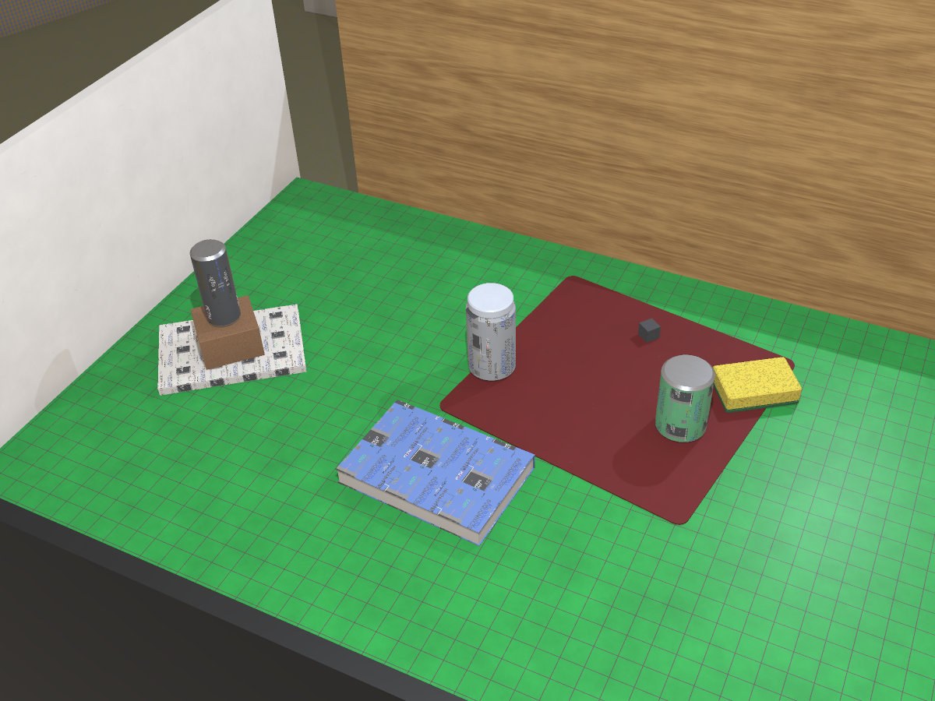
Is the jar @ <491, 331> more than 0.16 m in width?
No

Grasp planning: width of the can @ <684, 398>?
I'd estimate 0.07 m.

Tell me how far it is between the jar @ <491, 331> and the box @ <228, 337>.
It comes to 0.41 m.

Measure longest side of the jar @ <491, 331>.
0.15 m, roughly.

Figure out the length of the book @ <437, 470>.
It's 0.23 m long.

